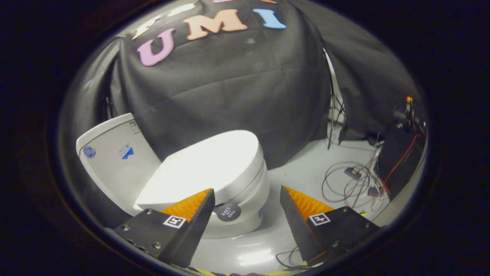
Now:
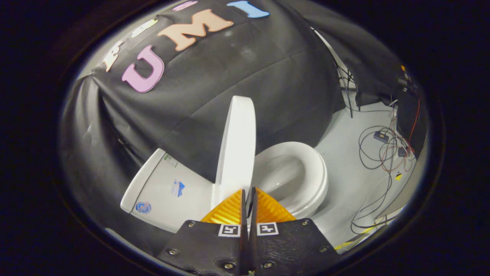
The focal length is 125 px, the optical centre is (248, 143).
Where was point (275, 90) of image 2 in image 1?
[254, 97]
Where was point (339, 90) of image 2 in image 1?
[325, 121]
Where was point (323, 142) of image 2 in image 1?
[288, 165]
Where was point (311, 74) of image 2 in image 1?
[298, 92]
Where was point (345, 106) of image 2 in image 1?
[325, 137]
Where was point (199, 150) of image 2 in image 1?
[165, 133]
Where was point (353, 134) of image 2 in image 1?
[322, 164]
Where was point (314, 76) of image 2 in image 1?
[300, 95]
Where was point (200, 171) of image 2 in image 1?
[158, 149]
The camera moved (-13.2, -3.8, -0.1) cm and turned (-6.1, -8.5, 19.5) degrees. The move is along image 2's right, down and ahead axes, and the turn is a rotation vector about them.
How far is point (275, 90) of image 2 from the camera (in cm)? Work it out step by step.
Match in image 1: (254, 97)
Lens distortion: too large to triangulate
Depth by eye ≈ 61.4 cm
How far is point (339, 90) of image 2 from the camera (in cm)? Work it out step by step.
Match in image 1: (325, 121)
Lens distortion: too large to triangulate
Depth by eye ≈ 74.3 cm
